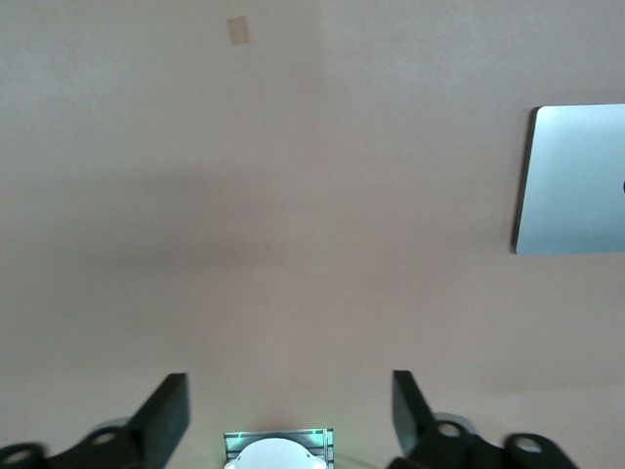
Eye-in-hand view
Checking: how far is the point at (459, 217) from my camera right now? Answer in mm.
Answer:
I'd say 546 millimetres.
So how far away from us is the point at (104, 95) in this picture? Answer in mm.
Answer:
It's roughly 477 millimetres from the lens.
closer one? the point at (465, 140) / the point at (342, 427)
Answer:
Looks like the point at (465, 140).
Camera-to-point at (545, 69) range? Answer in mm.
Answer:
The camera is 481 millimetres from the point at (545, 69).
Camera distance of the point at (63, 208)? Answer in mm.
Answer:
The point at (63, 208) sits about 526 millimetres away.
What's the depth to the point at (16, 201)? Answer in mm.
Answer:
It's about 521 millimetres away.
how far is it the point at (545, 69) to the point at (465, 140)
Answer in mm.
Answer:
I get 128 millimetres.
